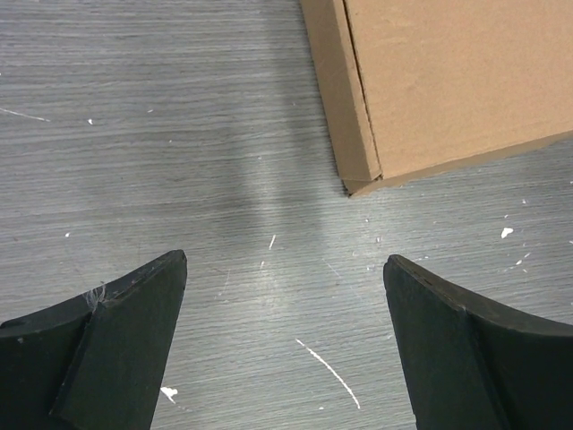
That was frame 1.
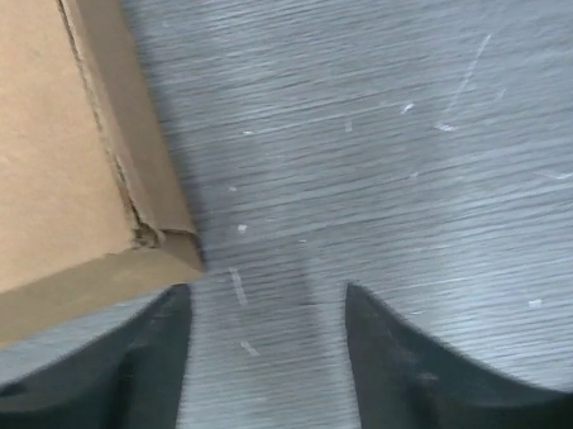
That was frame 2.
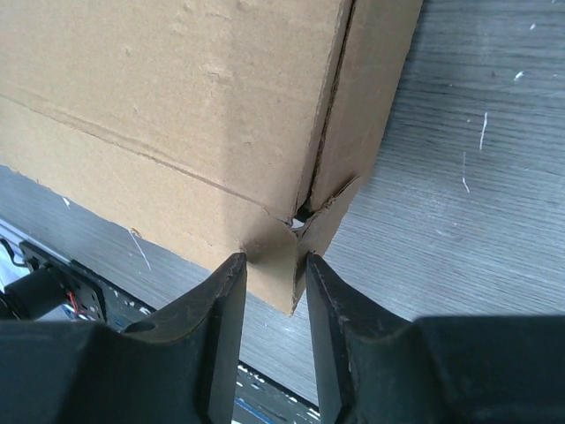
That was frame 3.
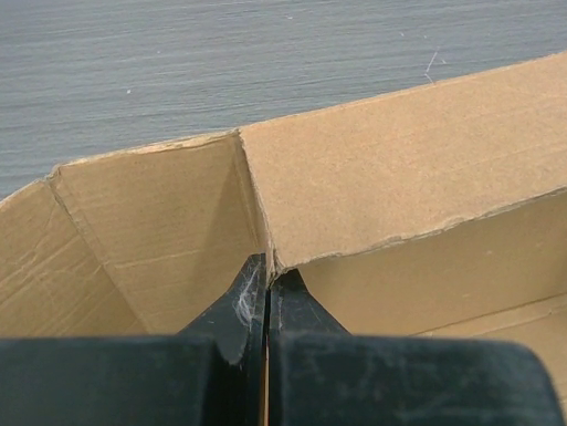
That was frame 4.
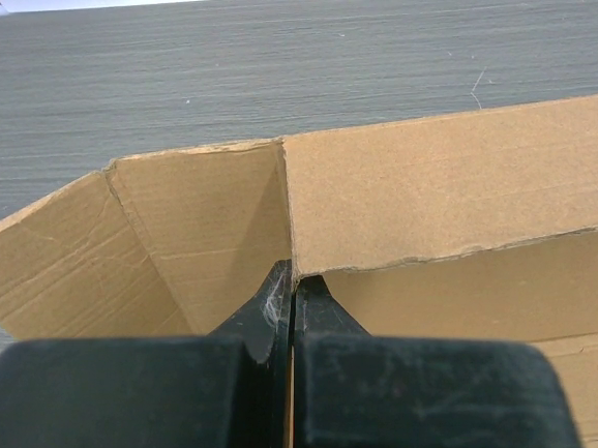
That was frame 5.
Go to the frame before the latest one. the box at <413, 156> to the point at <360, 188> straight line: 2.1 cm
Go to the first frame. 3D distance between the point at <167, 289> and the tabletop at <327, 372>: 17.8 cm
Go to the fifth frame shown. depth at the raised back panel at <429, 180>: 12.8 cm
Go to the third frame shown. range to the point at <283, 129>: 11.5 cm
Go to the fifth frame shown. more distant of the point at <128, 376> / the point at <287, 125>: The point at <287, 125>
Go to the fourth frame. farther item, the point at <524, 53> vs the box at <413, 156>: The point at <524, 53>
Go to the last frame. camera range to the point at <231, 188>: 16.1 cm
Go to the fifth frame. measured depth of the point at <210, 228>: 17.3 cm
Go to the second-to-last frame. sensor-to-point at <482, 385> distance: 3.3 cm
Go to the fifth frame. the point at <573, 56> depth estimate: 37.9 cm
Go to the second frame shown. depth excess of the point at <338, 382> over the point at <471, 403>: 14.5 cm
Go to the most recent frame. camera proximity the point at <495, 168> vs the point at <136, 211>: The point at <495, 168>
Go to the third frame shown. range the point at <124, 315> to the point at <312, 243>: 40.2 cm
